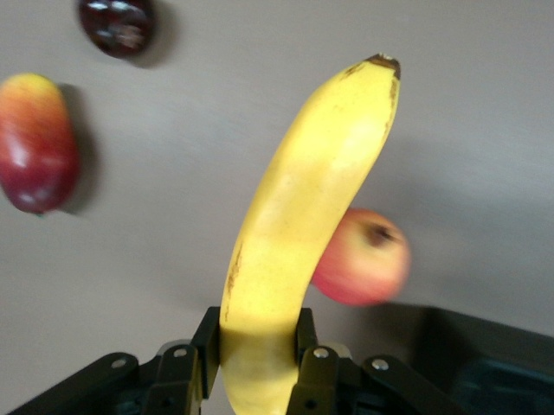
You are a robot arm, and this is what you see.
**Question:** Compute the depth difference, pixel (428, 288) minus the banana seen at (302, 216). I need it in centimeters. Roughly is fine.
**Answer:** 20 cm.

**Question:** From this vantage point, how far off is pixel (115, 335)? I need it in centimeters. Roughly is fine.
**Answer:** 35 cm.

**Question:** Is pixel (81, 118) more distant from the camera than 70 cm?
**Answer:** No.

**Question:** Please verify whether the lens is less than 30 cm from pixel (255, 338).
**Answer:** Yes.

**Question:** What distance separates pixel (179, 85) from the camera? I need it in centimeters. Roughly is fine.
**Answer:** 31 cm.

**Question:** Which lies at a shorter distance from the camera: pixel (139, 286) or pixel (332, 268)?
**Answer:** Pixel (332, 268).

